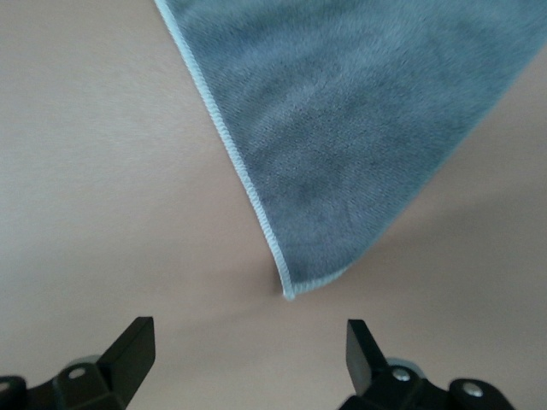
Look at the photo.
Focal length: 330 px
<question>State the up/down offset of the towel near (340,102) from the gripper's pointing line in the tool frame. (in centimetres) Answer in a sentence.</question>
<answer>In the tool frame, the towel's up/down displacement from the approach line is 11.7 centimetres up.</answer>
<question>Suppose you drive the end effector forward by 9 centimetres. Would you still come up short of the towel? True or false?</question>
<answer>False</answer>
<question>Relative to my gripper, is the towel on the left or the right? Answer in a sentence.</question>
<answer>In this image, the towel sits on the gripper's right.</answer>
